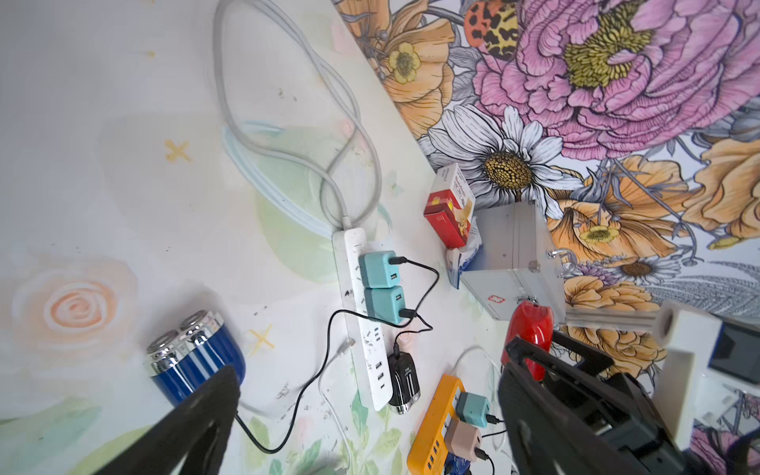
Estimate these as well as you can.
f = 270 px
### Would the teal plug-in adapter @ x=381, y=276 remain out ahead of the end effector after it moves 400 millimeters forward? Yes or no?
No.

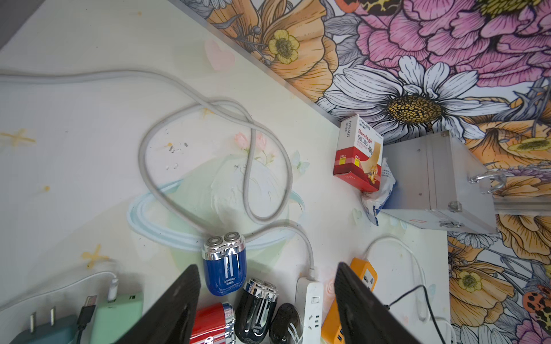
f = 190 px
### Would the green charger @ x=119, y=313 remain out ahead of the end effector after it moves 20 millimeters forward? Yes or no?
Yes.

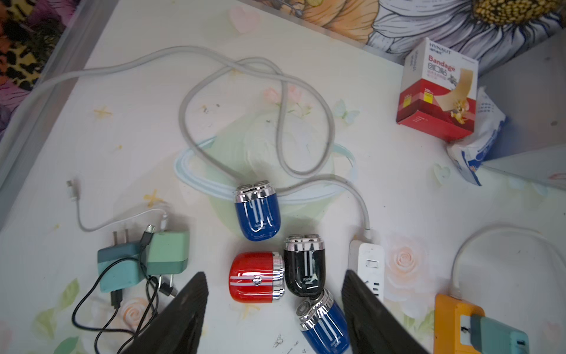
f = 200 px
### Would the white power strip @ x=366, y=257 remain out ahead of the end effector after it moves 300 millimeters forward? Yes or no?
No.

